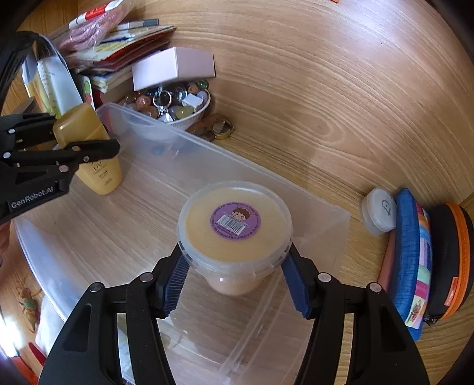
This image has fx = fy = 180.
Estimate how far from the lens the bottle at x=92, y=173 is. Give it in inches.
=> It's about 5.4 inches away.
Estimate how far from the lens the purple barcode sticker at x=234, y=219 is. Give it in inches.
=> It's about 4.0 inches away.
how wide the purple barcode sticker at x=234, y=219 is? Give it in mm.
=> The purple barcode sticker at x=234, y=219: about 28 millimetres.
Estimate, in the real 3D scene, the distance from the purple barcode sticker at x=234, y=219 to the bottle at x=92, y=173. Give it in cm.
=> It's about 14.7 centimetres.
